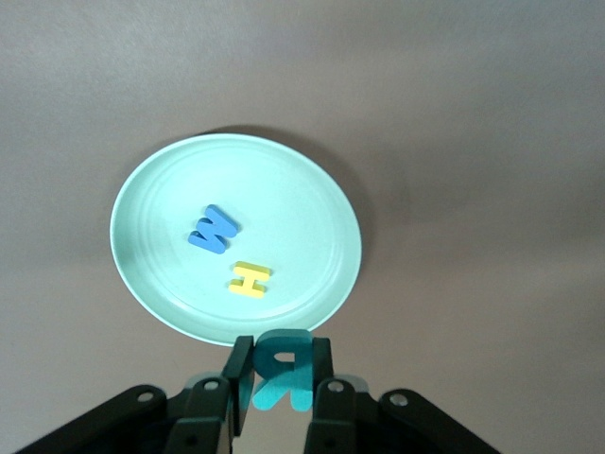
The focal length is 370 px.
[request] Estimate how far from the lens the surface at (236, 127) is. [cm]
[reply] ~27.3 cm.
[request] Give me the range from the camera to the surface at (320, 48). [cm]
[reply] ~24.9 cm.
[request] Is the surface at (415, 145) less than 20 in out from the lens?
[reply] Yes.
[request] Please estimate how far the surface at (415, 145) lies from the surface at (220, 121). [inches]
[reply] ~5.9 in.
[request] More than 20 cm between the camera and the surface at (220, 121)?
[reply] Yes.
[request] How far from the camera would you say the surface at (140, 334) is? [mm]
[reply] ~370 mm.
